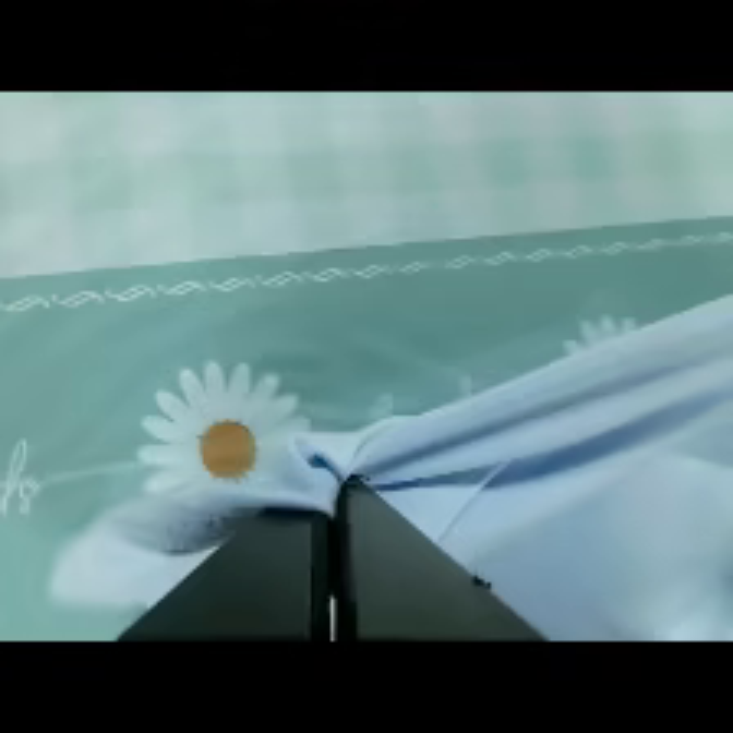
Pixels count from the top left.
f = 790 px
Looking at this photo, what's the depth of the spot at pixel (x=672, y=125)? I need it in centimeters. 65.3 cm.
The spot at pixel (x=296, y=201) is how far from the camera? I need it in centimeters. 56.5 cm.
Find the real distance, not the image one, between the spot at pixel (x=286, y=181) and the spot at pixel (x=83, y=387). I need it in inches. 8.0 in.
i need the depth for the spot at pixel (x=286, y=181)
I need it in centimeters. 56.6 cm.
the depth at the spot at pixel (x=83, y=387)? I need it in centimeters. 51.4 cm.
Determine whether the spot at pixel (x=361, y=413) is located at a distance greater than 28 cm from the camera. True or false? True.
